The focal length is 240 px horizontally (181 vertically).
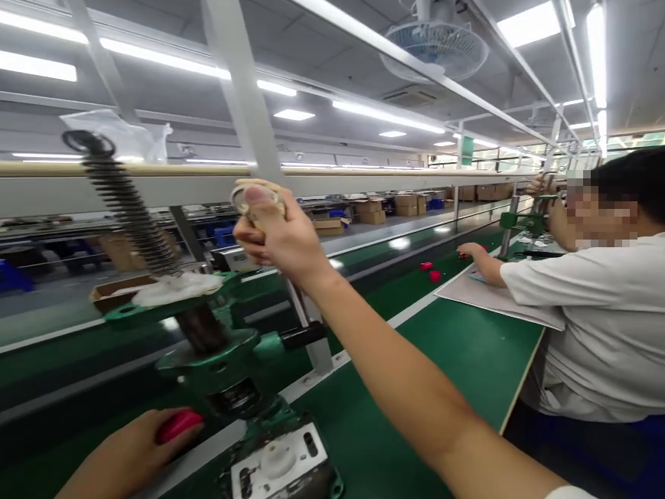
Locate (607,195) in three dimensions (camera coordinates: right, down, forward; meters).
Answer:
(0.608, -0.167, 0.399)

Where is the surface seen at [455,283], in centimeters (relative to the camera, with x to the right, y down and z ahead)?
(43.9, 16.5, 77.7)

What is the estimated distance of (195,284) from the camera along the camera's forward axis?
19.6 cm

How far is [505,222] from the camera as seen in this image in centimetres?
82.2

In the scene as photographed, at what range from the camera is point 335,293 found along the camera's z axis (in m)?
0.246

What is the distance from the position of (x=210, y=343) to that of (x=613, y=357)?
0.806 m

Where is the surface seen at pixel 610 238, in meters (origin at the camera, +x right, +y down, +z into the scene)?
(0.626, -0.036, 0.401)

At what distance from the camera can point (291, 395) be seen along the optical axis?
46.0 centimetres

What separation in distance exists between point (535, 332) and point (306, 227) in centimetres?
63.9

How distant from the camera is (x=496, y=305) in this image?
1.955 feet

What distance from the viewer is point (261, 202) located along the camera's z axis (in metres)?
0.238

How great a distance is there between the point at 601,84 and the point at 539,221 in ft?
3.354

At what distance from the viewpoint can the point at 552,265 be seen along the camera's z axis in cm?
46.6

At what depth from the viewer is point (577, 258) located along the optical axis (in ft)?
1.406

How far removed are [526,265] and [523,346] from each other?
265mm

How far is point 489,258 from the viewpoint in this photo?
0.731 meters

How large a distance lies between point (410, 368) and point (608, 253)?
57.0 cm
